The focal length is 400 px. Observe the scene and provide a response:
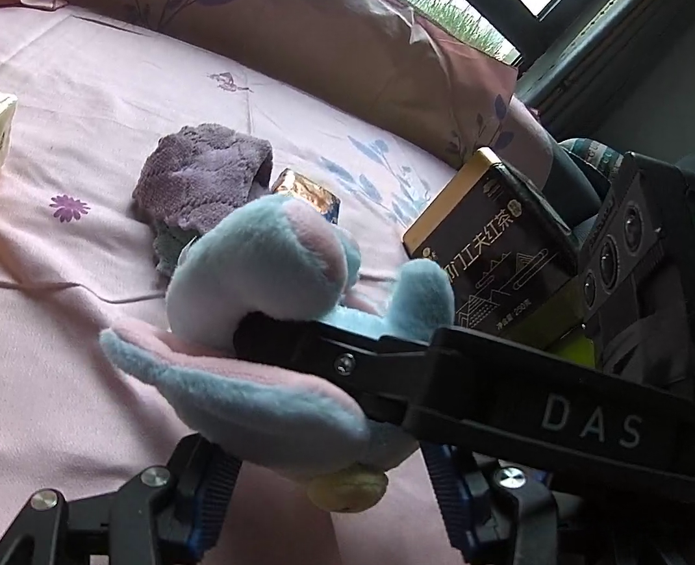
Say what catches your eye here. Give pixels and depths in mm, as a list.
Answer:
- purple cloth [200,180]: 207 mm
- plush elephant [255,259]: 87 mm

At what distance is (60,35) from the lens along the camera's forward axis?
0.876 ft

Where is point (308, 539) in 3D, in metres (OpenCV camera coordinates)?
(-0.016, 0.106, 0.139)

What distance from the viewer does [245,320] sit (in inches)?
3.93

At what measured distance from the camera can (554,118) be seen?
124.8 cm

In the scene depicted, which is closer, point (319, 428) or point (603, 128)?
point (319, 428)

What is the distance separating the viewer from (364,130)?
0.538 meters

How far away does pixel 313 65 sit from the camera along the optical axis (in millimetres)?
532

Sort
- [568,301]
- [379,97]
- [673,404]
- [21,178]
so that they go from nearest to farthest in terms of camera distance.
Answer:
[673,404]
[21,178]
[568,301]
[379,97]

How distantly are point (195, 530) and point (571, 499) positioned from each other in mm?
83

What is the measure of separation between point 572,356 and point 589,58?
1.332 meters

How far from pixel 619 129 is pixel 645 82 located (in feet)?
0.887

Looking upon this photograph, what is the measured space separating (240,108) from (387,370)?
369 millimetres

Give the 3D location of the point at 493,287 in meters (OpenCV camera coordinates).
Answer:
(0.107, 0.003, 0.279)

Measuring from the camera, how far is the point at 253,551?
0.123 metres

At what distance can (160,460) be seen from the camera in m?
0.130

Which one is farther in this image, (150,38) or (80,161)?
(150,38)

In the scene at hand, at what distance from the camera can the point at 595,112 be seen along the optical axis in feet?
4.108
